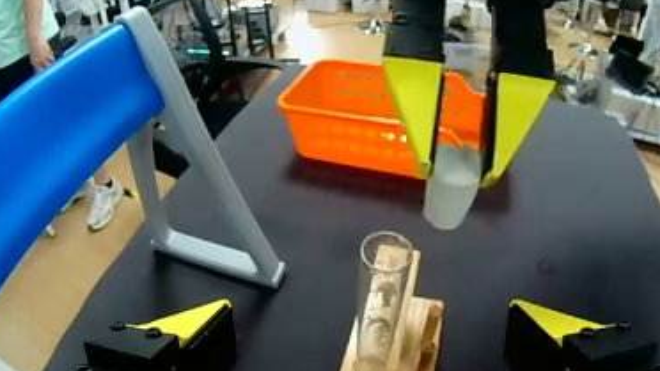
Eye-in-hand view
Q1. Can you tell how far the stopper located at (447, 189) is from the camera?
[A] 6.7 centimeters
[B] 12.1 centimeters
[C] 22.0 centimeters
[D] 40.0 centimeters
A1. B

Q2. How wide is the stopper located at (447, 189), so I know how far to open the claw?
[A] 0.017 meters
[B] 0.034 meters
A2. A

